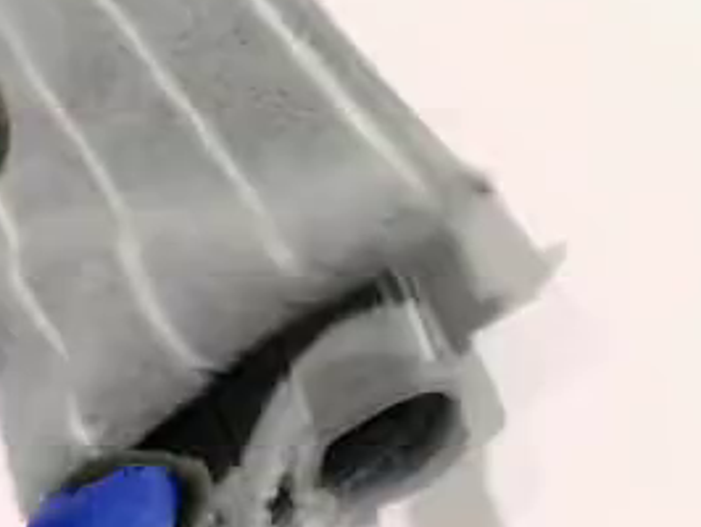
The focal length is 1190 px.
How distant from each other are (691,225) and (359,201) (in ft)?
0.173

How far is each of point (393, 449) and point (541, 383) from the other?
3.0 centimetres

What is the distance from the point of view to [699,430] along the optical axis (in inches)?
7.37

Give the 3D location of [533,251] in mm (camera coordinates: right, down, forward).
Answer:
(31, -2, 205)

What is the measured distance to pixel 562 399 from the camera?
200 mm

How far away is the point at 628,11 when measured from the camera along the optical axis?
0.198 m

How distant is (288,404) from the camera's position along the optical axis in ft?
0.648

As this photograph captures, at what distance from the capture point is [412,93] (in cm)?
22.0

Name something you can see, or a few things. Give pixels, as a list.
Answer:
- towel [117, 125]

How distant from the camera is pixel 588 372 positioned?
19.8 cm

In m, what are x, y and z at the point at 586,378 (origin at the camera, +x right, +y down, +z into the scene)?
(0.039, 0.019, 0.198)

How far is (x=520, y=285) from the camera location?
0.675ft

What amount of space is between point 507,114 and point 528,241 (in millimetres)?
22

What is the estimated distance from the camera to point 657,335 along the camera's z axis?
0.631 ft
